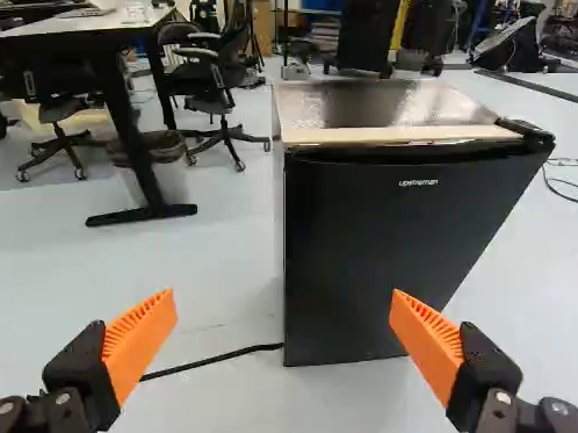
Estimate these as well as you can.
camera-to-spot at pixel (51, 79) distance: 4 feet.
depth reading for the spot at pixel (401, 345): 3 feet.
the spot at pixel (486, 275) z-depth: 4 feet.
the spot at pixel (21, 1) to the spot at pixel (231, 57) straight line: 4 feet.
